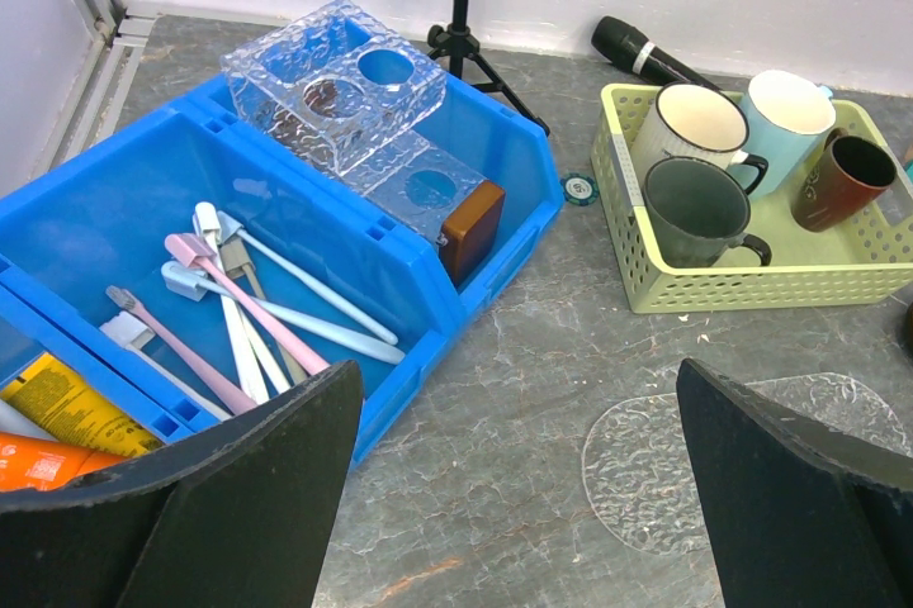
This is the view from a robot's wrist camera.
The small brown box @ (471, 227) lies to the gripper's left.
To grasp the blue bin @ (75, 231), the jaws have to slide left.
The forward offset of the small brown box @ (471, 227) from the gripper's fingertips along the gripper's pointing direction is 0.218 meters.
